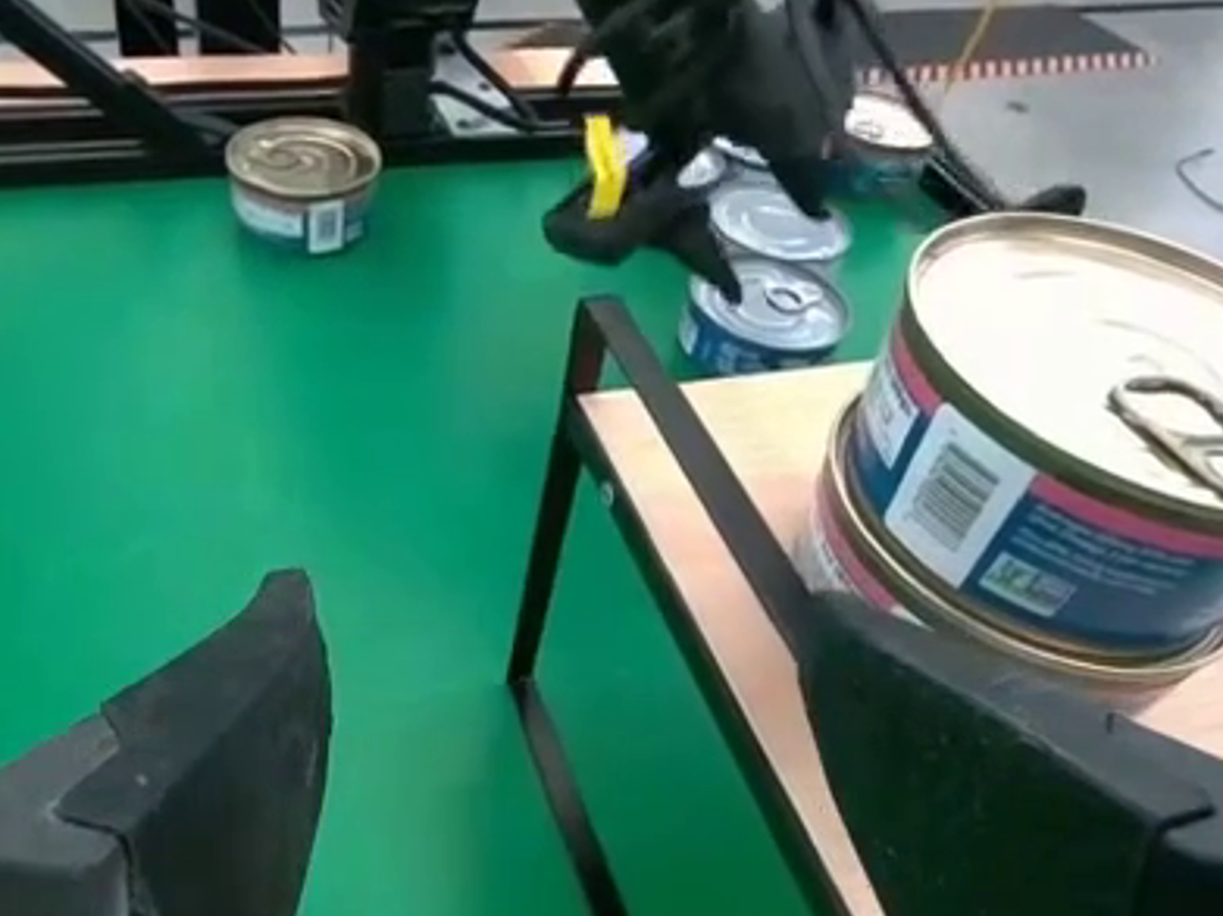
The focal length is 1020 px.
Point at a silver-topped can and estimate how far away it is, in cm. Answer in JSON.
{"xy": [771, 332], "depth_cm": 51.2}
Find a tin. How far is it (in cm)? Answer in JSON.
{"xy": [1127, 432], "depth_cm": 17.0}
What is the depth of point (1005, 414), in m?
0.164
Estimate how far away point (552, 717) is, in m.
0.376
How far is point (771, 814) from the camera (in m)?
0.206
